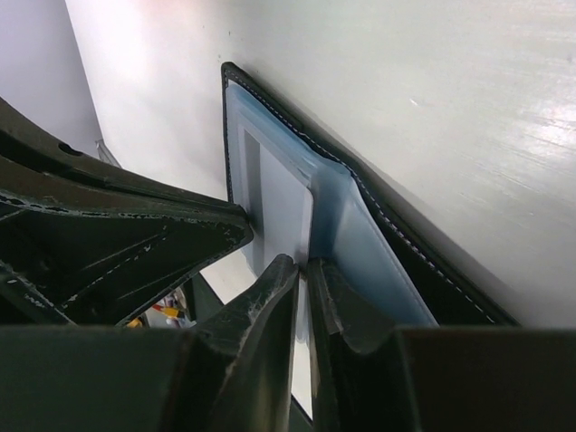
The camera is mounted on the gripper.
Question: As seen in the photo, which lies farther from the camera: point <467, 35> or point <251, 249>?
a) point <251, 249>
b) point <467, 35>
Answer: a)

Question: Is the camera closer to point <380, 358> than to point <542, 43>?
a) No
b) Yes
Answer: b)

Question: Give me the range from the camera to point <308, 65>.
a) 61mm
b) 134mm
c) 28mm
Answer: b)

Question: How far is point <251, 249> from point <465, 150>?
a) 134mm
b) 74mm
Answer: a)

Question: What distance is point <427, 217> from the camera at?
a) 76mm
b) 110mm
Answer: b)

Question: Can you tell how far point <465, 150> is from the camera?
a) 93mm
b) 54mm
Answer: a)

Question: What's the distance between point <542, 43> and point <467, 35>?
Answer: 16mm

